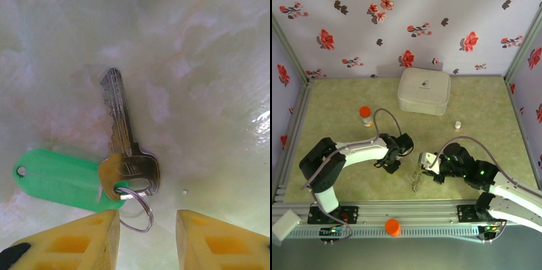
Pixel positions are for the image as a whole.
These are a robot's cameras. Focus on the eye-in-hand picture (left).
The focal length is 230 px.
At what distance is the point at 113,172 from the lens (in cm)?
9.5

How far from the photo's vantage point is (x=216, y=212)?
0.097m

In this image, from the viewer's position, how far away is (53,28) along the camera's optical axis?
0.081m

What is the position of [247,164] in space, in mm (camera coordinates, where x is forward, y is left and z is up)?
(85, -42, -11)

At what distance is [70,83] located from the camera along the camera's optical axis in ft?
0.287

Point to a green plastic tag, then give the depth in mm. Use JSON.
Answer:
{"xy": [56, 179], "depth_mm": 101}

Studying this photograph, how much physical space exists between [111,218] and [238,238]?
0.041 m

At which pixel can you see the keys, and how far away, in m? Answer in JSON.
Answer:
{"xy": [126, 148], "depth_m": 0.092}

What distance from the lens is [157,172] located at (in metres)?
0.094

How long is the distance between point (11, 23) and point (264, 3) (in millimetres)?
83

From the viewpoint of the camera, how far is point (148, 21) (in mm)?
73

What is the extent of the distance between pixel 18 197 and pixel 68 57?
0.252 feet

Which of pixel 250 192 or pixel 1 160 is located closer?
pixel 250 192

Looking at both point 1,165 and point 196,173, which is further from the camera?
point 1,165

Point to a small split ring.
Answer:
(143,214)

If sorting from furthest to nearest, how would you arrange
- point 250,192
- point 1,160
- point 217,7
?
point 1,160, point 250,192, point 217,7

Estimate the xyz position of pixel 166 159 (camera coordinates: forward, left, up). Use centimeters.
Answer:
(9.2, -1.3, -1.0)

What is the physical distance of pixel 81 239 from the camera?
0.238 feet

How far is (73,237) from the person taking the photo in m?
0.073
